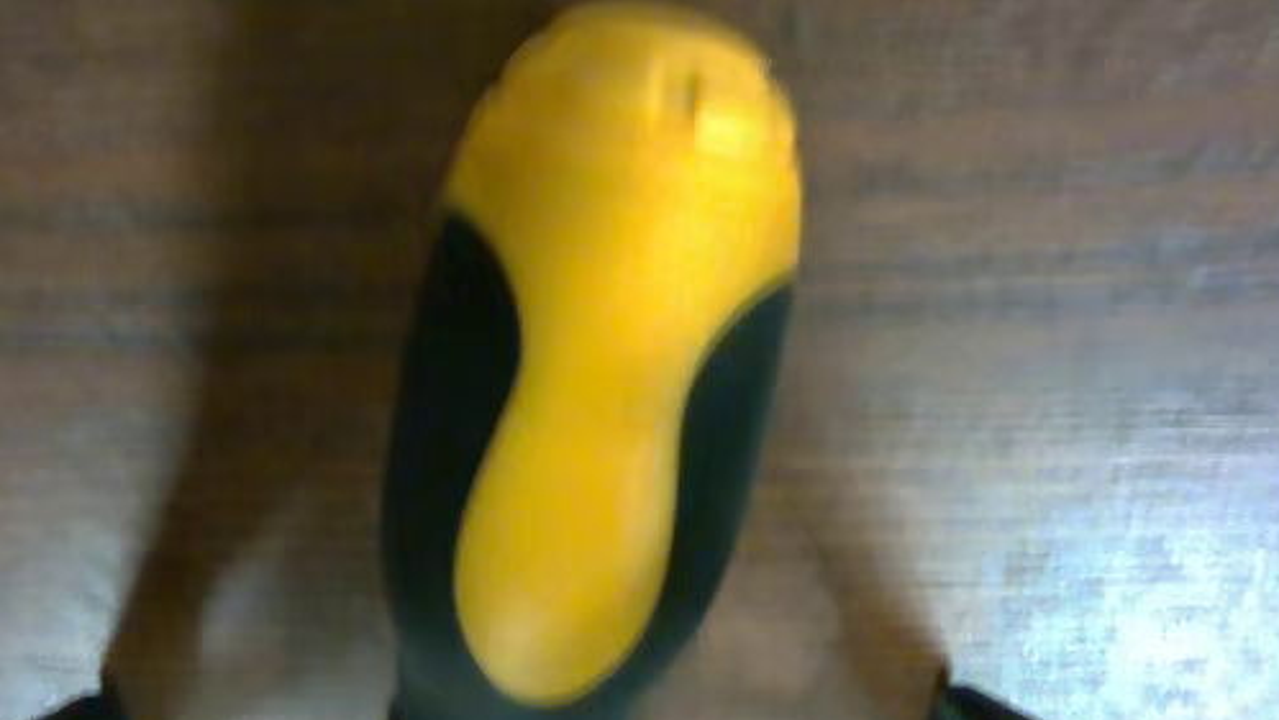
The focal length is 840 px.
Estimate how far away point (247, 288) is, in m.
0.08
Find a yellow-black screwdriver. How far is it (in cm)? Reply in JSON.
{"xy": [601, 311], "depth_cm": 5.1}
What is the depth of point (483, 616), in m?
0.06
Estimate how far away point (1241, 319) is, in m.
0.08
